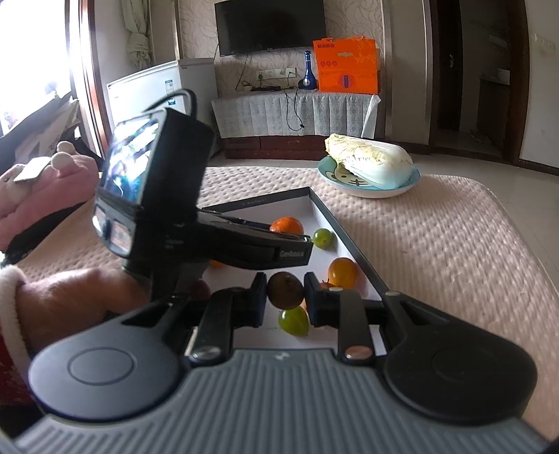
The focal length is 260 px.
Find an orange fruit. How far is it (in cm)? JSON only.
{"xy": [342, 270], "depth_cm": 26.6}
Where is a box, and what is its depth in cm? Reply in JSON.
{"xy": [346, 63], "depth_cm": 143.2}
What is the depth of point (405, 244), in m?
0.331
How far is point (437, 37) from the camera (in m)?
1.412
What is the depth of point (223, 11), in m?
1.660
